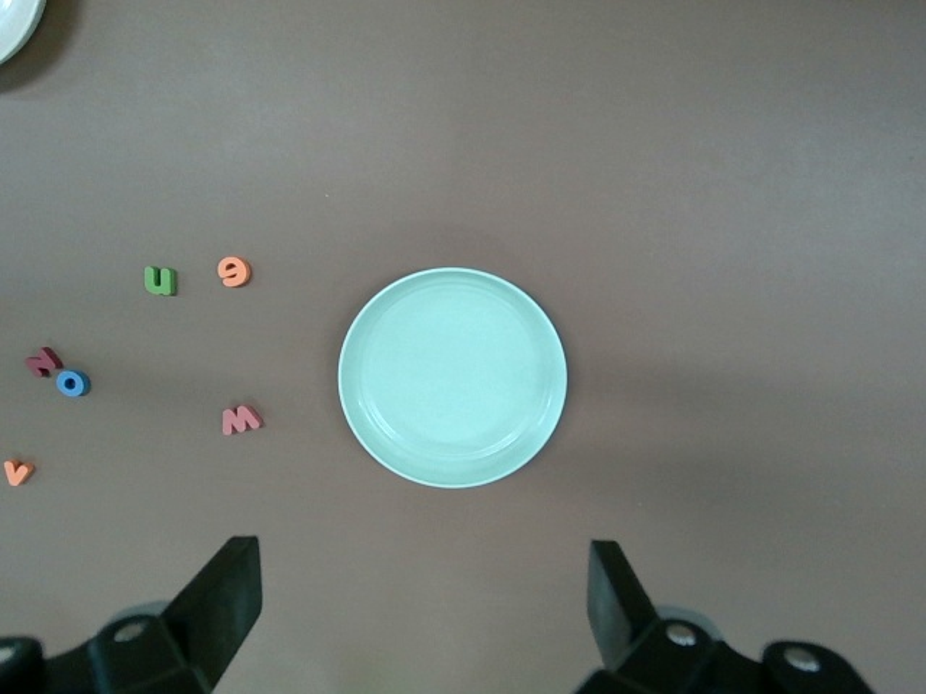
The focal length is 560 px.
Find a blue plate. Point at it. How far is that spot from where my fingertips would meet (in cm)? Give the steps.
Where the fingertips would meet: pixel (429, 553), depth ≈ 16.4 cm
Blue plate: pixel (452, 369), depth ≈ 50.4 cm
Forward = object depth - fingertip depth = 50.4 - 16.4 = 34.0 cm
Right of the fingertips ≈ -0.2 cm
Down from the fingertips ≈ -4.2 cm
Total distance = sqrt(forward^2 + right^2 + down^2) = sqrt(34.0^2 + (-0.2)^2 + (-4.2)^2) = 34.3 cm
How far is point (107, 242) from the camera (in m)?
0.495
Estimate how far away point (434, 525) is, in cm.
54.5
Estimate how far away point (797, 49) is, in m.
0.444
